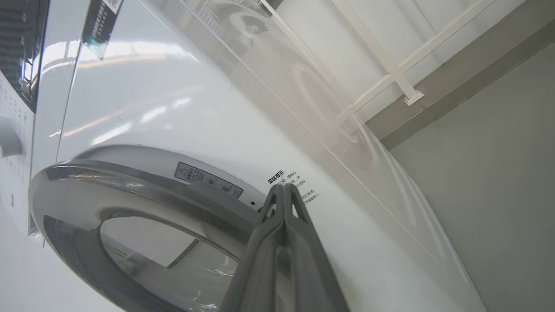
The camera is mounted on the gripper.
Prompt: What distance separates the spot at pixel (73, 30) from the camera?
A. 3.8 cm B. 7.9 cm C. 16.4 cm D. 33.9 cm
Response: C

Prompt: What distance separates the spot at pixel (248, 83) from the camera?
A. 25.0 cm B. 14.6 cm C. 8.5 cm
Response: B

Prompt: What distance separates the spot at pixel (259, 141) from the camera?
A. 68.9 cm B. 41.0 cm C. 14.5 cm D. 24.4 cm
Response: C

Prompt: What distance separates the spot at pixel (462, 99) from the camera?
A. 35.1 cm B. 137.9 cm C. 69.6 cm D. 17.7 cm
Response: C

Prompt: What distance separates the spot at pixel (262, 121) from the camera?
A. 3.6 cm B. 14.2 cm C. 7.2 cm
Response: B

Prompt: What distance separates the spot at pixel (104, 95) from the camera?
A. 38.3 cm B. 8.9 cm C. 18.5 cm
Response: C

